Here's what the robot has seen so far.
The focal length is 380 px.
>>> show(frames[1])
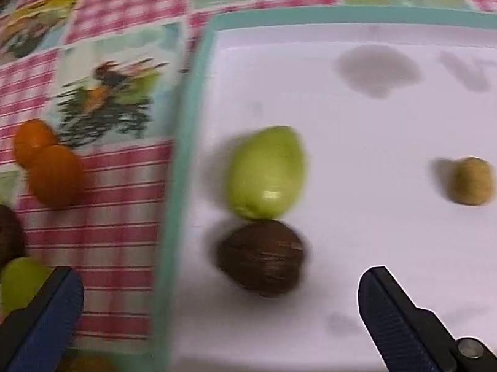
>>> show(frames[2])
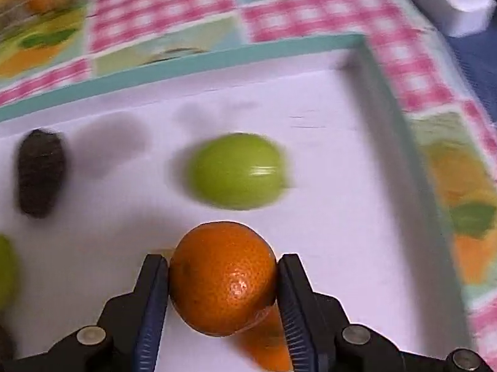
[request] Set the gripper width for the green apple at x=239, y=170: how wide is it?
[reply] 0.050 metres
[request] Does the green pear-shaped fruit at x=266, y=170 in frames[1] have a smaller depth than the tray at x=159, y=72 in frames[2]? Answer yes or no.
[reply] yes
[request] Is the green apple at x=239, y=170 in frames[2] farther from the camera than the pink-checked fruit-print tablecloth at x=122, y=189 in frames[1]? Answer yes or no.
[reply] no
